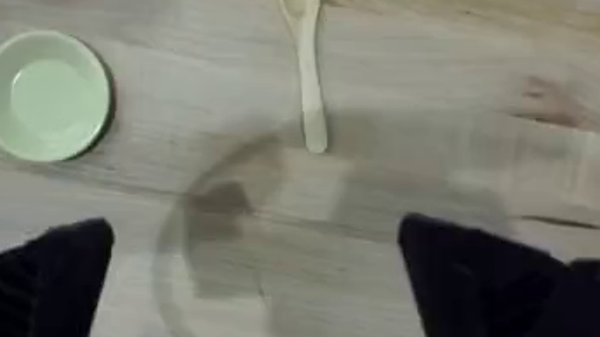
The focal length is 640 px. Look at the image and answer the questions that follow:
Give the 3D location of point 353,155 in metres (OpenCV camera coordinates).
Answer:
(0.032, -0.008, 0.394)

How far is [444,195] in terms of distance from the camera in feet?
1.305

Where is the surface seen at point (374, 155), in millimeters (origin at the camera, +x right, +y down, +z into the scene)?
(45, -8, 395)

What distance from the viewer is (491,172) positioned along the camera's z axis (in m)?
0.399

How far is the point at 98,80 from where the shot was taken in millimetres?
375

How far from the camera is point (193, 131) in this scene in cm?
38.9

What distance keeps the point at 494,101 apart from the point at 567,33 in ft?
0.194

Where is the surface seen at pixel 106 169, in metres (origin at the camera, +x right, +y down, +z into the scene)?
(-0.120, 0.001, 0.386)

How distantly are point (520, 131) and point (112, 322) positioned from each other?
0.913 ft

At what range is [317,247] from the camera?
15.53 inches

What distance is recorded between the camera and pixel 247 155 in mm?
391

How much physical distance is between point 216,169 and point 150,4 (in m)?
0.109

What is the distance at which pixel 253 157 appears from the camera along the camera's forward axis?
15.39 inches

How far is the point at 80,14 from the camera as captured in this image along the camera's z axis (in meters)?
0.383

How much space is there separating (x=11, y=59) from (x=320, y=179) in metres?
0.201

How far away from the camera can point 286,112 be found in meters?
0.391

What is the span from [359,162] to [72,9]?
7.85 inches

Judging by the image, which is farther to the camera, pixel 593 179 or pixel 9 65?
pixel 593 179

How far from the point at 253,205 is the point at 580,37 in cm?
22.2
